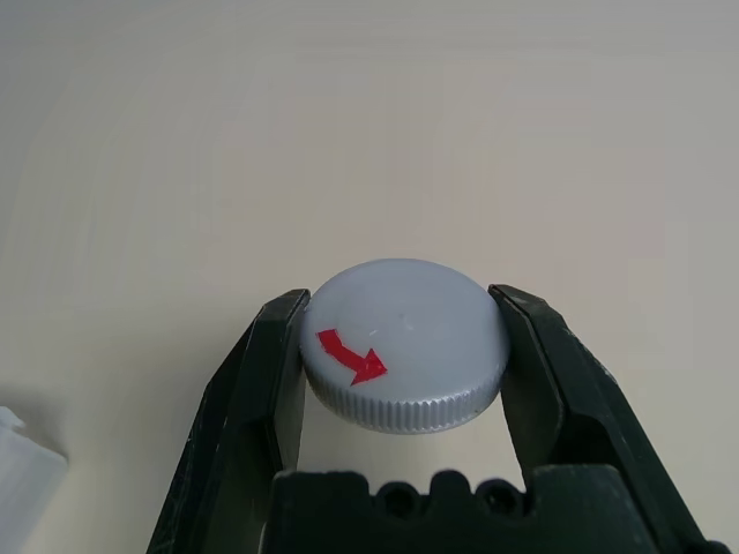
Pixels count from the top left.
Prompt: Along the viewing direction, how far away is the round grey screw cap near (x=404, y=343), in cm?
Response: 10.1 cm

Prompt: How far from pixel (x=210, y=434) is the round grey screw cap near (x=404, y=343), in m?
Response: 0.044 m

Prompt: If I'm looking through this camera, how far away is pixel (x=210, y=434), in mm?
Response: 77 mm

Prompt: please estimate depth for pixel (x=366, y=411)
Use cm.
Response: 9.5 cm

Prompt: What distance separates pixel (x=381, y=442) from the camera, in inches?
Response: 7.5 in

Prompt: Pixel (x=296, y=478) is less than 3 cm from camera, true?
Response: No

